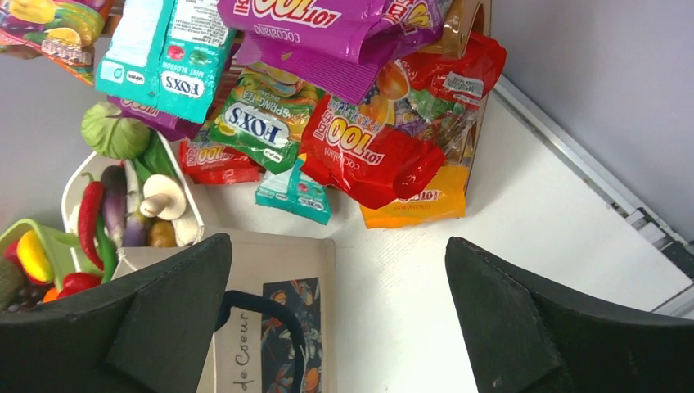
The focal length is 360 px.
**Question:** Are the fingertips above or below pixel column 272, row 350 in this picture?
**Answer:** Above

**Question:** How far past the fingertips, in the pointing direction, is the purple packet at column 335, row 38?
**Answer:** 9.2 cm

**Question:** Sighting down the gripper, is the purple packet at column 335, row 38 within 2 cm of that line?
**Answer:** No

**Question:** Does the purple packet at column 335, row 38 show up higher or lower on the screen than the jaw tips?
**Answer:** Higher

